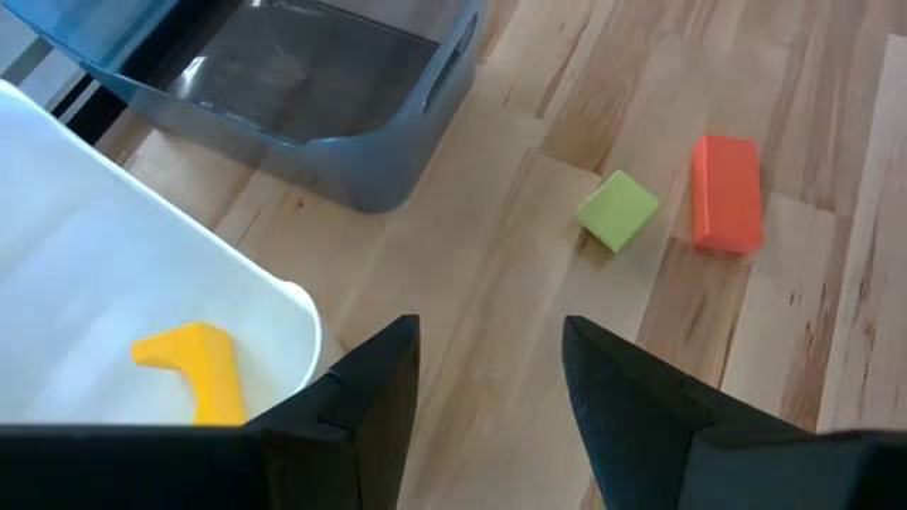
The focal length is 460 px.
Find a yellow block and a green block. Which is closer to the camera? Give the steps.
Yellow block: at (193, 349), depth: about 20.6 cm
Green block: at (618, 210), depth: about 23.2 cm
Comparison: 20.6 < 23.2
Closer to the camera: yellow block
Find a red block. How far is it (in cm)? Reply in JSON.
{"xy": [726, 156], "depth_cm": 24.5}
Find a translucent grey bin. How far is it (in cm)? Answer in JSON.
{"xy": [316, 87], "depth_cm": 28.1}
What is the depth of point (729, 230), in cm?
23.0
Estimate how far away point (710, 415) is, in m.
0.06
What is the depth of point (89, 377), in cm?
21.8
